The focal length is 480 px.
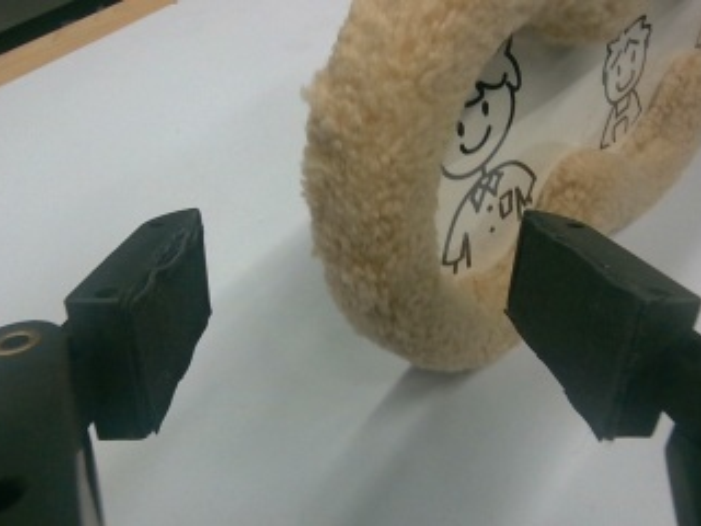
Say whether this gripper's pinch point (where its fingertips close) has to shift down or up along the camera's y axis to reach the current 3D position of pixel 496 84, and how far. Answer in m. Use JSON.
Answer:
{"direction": "up", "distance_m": 0.047}

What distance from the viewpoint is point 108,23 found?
15.08 inches

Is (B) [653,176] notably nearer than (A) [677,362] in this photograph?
No

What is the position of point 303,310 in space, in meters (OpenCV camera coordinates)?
(-0.019, 0.019, 0.193)

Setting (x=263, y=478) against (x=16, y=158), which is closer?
(x=263, y=478)

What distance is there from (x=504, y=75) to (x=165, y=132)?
0.206 m

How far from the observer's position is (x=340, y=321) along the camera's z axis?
188 millimetres

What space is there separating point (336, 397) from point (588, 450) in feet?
0.273

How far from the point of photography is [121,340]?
0.071 metres

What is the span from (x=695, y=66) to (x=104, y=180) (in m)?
0.286

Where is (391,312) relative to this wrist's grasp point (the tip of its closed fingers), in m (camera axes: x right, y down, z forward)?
(0.010, 0.017, 0.010)

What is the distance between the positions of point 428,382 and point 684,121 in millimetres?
153

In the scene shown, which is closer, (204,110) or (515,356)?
(515,356)

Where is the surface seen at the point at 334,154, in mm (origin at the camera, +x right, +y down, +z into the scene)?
(-4, -24, 106)

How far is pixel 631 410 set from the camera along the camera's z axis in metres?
0.079

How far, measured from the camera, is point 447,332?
0.133 metres

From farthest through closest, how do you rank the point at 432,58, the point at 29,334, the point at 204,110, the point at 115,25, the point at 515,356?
the point at 115,25 > the point at 204,110 > the point at 515,356 > the point at 432,58 > the point at 29,334

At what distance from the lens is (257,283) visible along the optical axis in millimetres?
202

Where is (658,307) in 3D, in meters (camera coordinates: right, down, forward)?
(0.048, 0.007, 0.076)

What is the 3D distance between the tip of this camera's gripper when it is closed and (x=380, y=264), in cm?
0.8

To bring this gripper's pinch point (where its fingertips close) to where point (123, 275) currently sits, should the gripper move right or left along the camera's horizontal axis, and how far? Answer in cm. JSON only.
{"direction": "left", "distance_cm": 3.7}

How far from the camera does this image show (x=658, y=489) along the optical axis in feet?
0.478

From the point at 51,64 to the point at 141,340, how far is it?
36.8 cm

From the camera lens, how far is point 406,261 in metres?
0.111

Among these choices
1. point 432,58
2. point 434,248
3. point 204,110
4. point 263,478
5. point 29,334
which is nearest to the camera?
point 29,334

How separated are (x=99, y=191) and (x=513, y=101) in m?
0.208

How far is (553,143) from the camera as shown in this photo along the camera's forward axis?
169 mm
